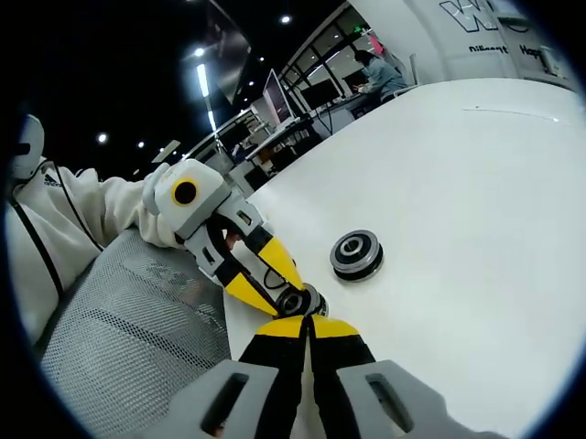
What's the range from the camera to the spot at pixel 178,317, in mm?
It's about 177 mm away.

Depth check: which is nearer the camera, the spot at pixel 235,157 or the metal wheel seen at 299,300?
The metal wheel seen at 299,300.

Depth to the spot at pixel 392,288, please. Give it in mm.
It's roughly 121 mm from the lens.

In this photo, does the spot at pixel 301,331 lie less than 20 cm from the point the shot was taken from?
Yes.

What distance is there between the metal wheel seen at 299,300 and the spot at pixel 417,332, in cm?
Straight line: 9 cm.

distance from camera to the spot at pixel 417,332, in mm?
Roughly 86 mm.

